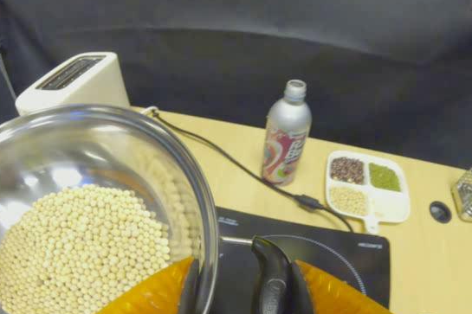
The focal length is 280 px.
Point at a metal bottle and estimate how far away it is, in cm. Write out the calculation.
Position in the image: (286, 132)
Endpoints: (266, 130), (308, 135)
Size in pixels = sqrt((308 - 266)^2 + (135 - 130)^2) = 42 px
True size: about 6.1 cm
Distance from the camera = focal length * true size / size in pixels = 280 * 6.1 / 42 = 40.7 cm
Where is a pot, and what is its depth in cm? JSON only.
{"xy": [72, 177], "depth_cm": 23.4}
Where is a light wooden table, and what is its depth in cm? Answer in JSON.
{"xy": [444, 271], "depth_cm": 31.2}
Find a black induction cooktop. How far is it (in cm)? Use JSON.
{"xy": [332, 253], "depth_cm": 31.5}
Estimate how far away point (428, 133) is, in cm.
58.1
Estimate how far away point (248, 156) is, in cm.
52.1
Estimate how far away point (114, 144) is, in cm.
22.7
